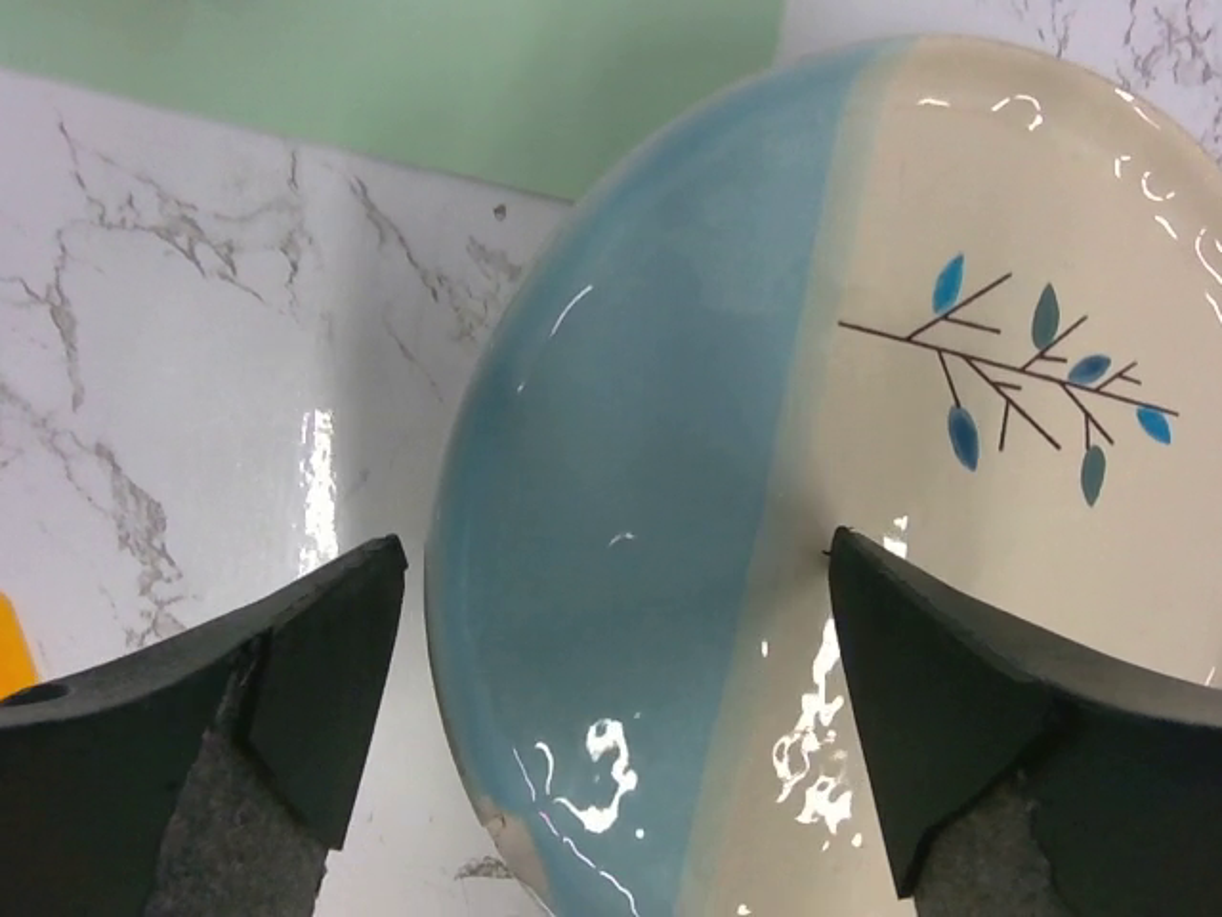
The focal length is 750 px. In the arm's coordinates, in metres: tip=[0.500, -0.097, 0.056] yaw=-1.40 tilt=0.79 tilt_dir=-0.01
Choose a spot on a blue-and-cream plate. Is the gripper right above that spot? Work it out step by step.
Blue-and-cream plate: pixel (898, 297)
Spot straight below the gripper: (613, 554)
Gap right in the picture: about 0.057 m
Gap up in the picture: about 0.051 m
Picture right, in the arm's axes = (cos(yaw), sin(yaw)) = (cos(-1.40), sin(-1.40)) = (0.170, -0.985)
Picture up, in the arm's axes = (-sin(yaw), cos(yaw)) = (0.985, 0.170)
Move = gap right * picture right + gap up * picture up = 0.057 * (0.170, -0.985) + 0.051 * (0.985, 0.170) = (0.060, -0.047) m
Goal = tip + move = (0.500, -0.097) + (0.060, -0.047) = (0.560, -0.144) m
Distance to move = sqrt(0.060^2 + (-0.047)^2) = 0.076 m
Lined up (within 0.02 m)? 0.076 >= 0.02, so no
